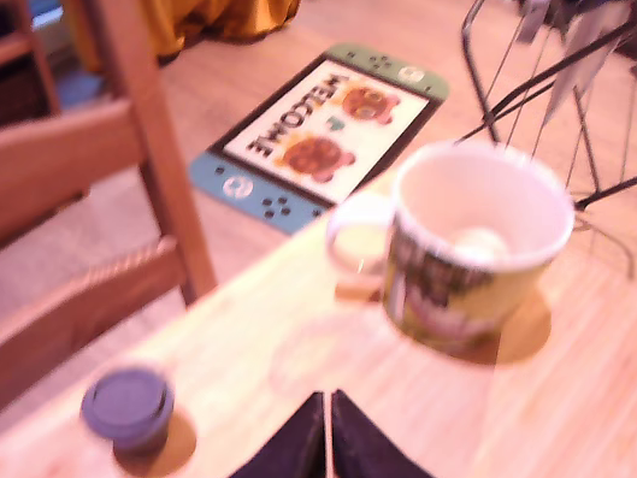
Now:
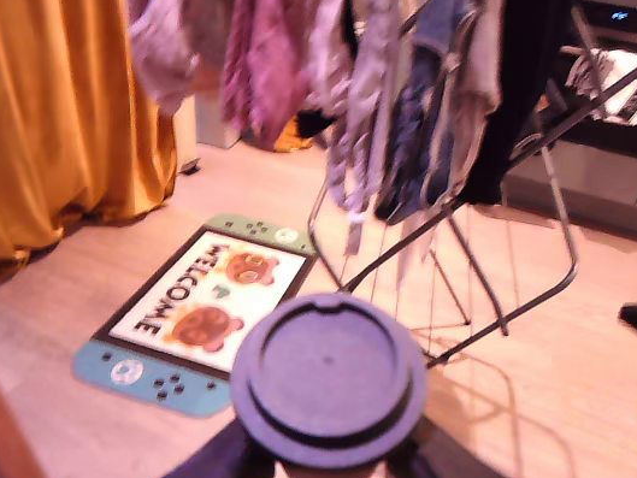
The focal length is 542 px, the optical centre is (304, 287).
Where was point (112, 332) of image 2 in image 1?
[226, 149]
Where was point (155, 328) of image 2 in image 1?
[267, 150]
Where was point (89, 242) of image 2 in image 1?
[208, 57]
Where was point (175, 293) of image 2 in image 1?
[289, 119]
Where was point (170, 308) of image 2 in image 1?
[283, 134]
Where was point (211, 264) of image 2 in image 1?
[328, 94]
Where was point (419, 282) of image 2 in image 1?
[551, 142]
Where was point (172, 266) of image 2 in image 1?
[288, 92]
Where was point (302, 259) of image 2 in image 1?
[425, 102]
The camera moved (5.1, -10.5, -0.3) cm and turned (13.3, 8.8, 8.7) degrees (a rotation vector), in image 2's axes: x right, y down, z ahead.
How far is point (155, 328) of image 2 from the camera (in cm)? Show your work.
Same point in image 1: (267, 150)
Lens distortion: small
With the camera's turn undone = (267, 150) rotated by (-13.3, -8.8, -8.7) degrees = (173, 290)
Disparity in y = 290 - 328 = -38 px
Pixels from centre = 290 - 287 = 3 px
Depth = (focal length * move down - pixels from centre * move ahead) / disparity = (542 * (-10.5) - 3 * (-0.3)) / (-38) = (-5691 - (-0.9)) / (-38) = -5690.1 / (-38) = 149.7 cm
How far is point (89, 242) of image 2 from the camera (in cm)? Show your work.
Same point in image 1: (208, 57)
Lens distortion: small
With the camera's turn undone = (208, 57) rotated by (-13.3, -8.8, -8.7) degrees = (104, 210)
Disparity in y = 210 - 242 = -32 px
Pixels from centre = 210 - 287 = -77 px
Depth = (focal length * move down - pixels from centre * move ahead) / disparity = (542 * (-10.5) - (-77) * (-0.3)) / (-32) = (-5691 - 23.1) / (-32) = -5714.1 / (-32) = 178.6 cm
